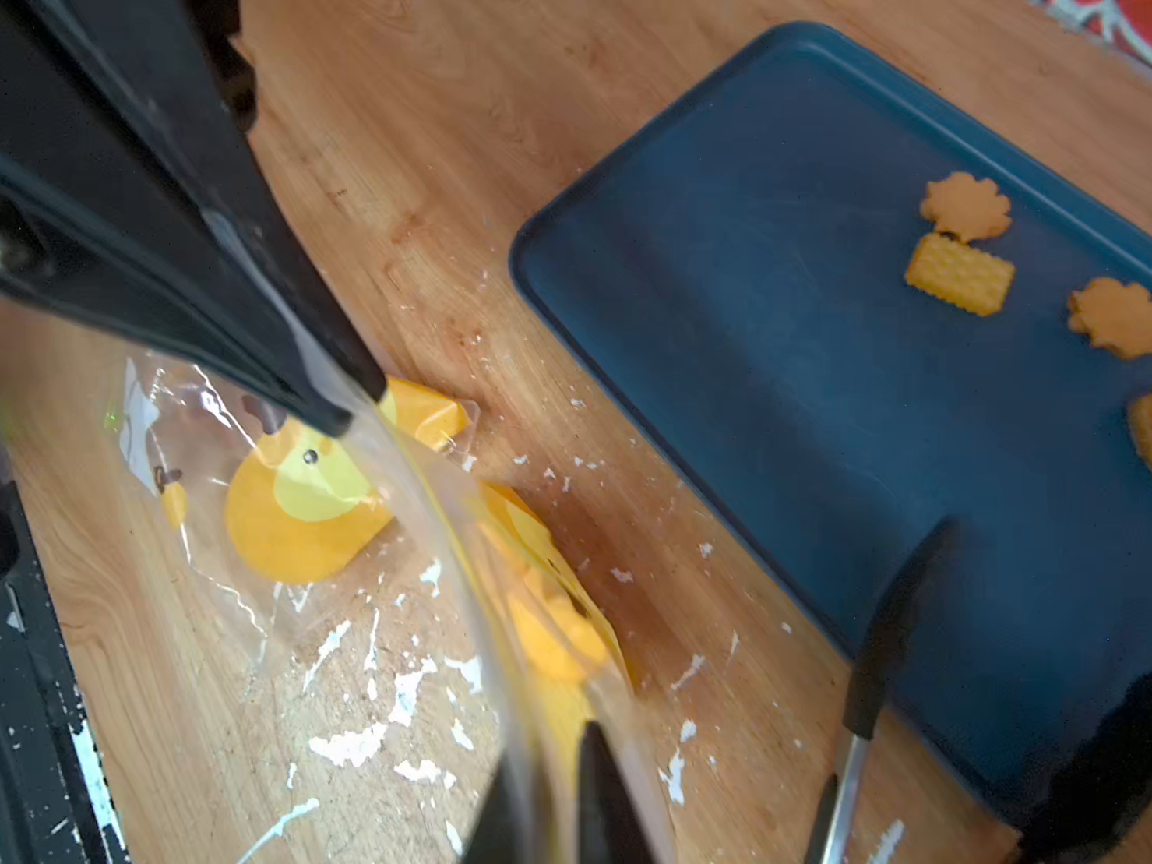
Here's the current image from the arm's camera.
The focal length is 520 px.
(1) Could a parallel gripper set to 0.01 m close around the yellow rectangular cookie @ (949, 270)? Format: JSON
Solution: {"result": false}
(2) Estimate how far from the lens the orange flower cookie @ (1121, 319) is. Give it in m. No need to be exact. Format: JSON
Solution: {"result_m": 0.27}
